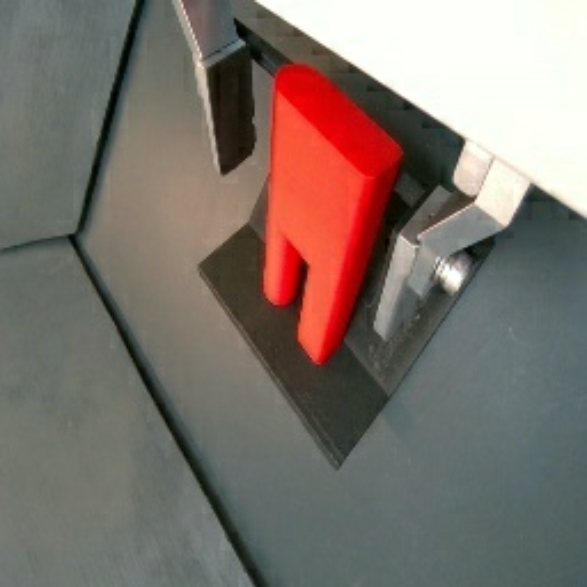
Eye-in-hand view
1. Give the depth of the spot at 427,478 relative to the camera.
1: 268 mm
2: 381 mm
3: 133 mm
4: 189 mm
4
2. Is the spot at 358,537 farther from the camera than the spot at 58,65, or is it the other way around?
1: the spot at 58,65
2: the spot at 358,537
1
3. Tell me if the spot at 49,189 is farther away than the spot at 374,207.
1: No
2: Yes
2
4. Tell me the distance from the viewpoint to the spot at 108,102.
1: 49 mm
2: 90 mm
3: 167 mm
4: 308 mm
4
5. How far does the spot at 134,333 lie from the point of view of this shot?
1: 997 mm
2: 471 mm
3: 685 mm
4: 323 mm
4
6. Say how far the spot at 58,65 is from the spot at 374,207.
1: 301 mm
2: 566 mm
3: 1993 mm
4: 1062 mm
1
